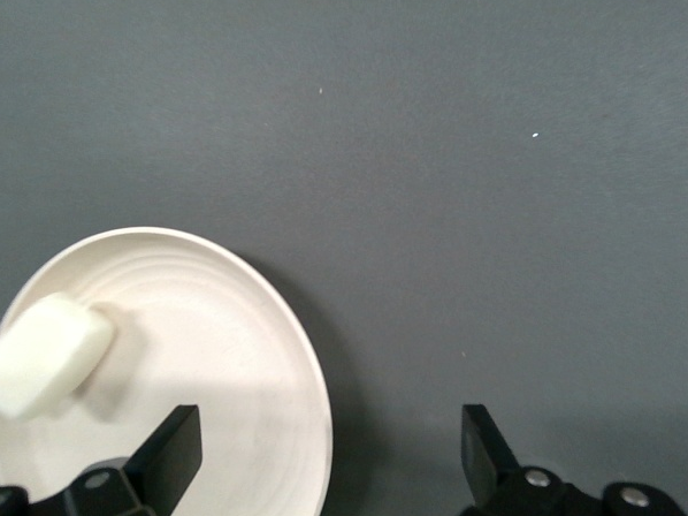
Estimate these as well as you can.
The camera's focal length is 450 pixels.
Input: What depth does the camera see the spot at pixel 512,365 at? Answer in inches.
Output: 8.2 in
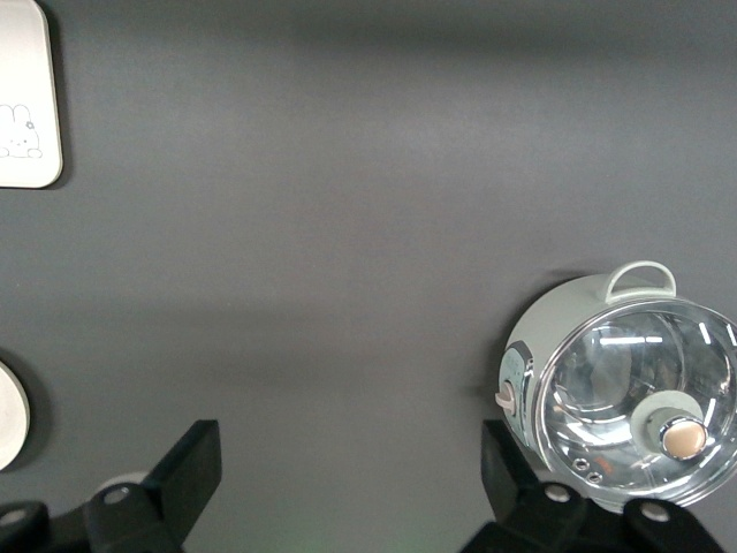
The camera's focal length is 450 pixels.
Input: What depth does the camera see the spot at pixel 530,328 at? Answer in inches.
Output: 20.9 in
